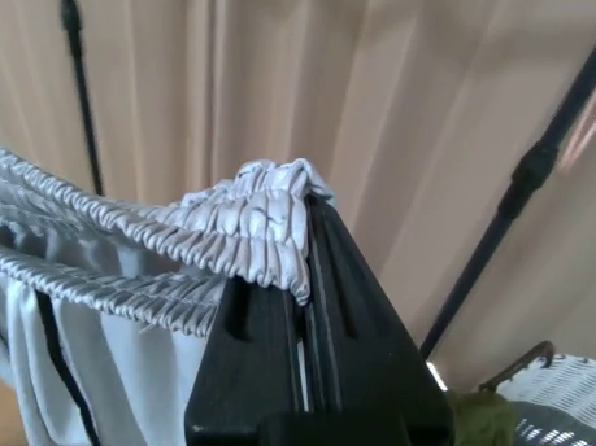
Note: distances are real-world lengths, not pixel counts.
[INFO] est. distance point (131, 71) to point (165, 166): 24.7cm
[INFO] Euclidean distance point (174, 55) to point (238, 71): 14.8cm
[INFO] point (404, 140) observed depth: 81.6cm
